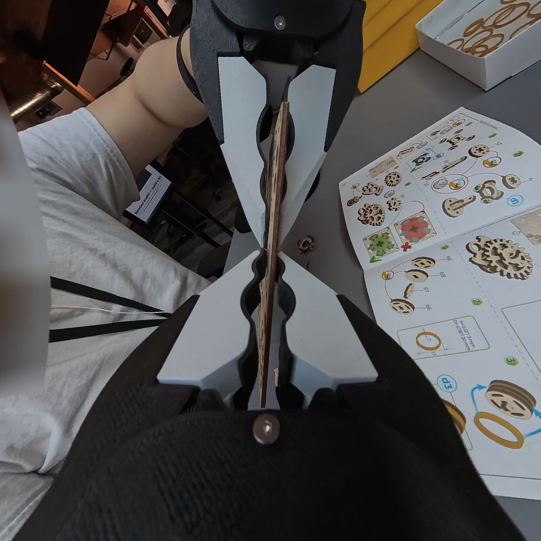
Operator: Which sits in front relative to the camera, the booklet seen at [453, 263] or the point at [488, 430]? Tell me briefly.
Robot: The point at [488, 430] is closer to the camera.
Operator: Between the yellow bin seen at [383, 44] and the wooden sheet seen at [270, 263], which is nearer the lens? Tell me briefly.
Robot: The nearer one is the wooden sheet.
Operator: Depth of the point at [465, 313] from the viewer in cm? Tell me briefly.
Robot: It's 15 centimeters away.
